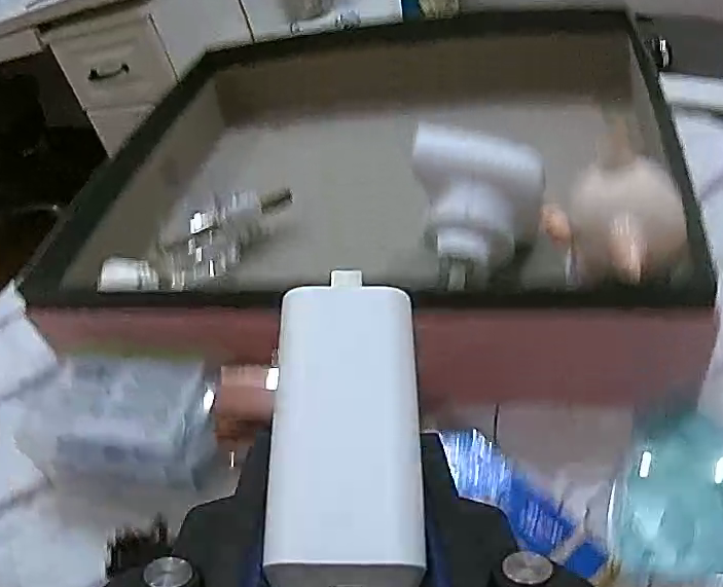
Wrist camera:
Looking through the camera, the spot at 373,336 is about 4.1 in away.
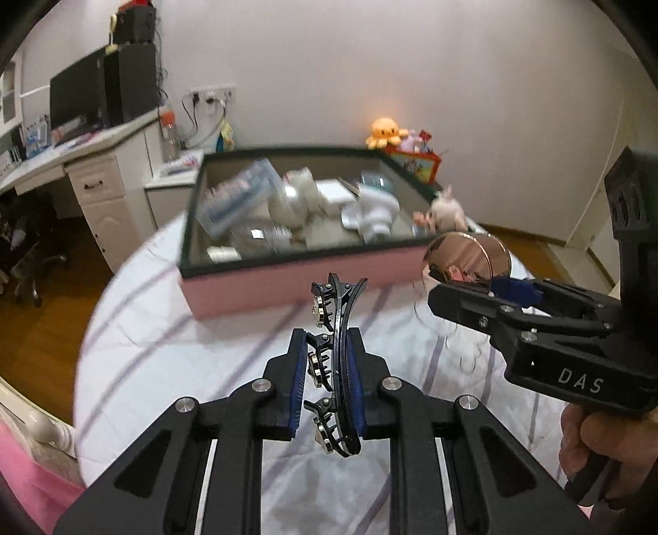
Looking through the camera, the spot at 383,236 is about 10.2 in away.
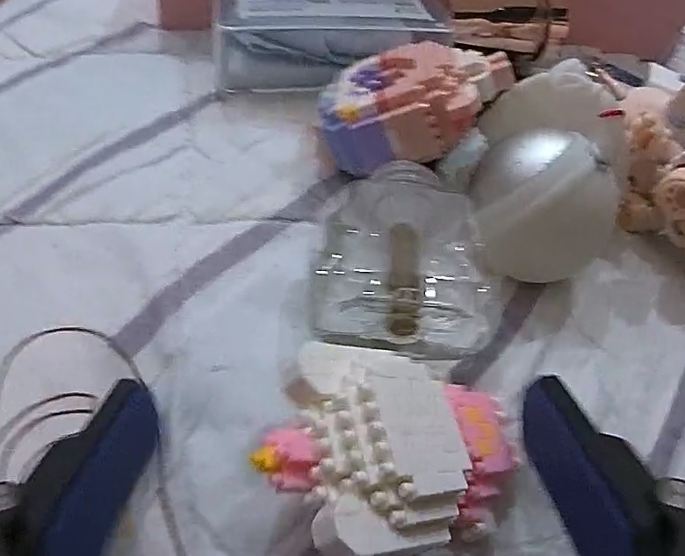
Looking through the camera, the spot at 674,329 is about 5.9 in away.
